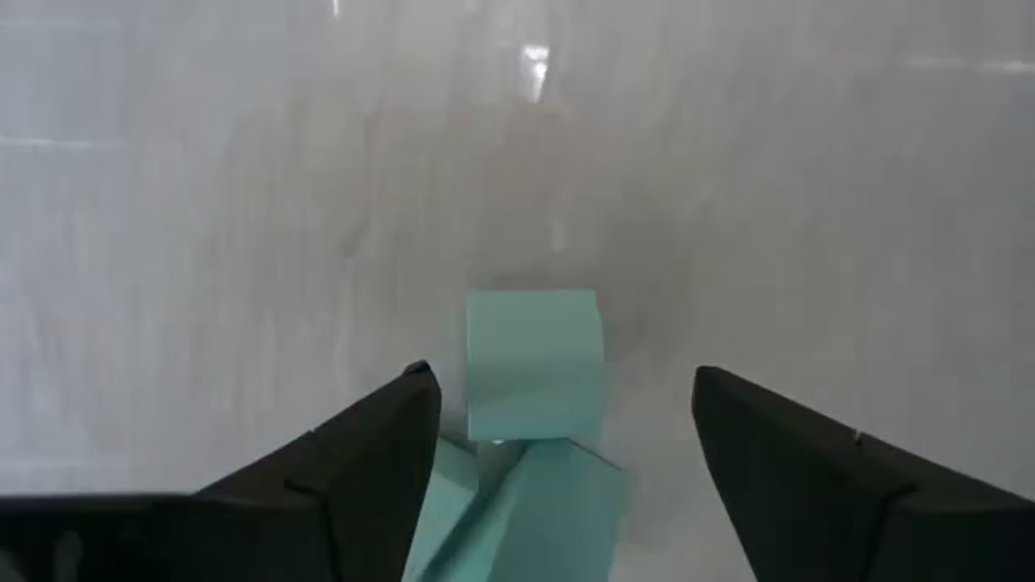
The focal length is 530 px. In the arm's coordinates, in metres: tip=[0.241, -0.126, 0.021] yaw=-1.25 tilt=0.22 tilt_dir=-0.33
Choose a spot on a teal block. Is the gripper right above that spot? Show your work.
Teal block: pixel (537, 380)
Spot straight below the gripper: (570, 386)
Error right in the image ≈ -0.007 m
Error up in the image ≈ 0.001 m
Image right, in the arm's axes = (cos(yaw), sin(yaw)) = (cos(-1.25), sin(-1.25)) = (0.315, -0.949)
Image up, in the arm's axes = (-sin(yaw), cos(yaw)) = (0.949, 0.315)
Move = error right × image right + error up × image up = -0.007 × (0.315, -0.949) + 0.001 × (0.949, 0.315) = (-0.001, 0.007) m
Goal = tip + move = (0.241, -0.126) + (-0.001, 0.007) = (0.240, -0.119) m
Distance to move = √((-0.001)² + 0.007²) = 0.007 m
Lined up (within 0.02 m)? 0.007 < 0.02, so yes
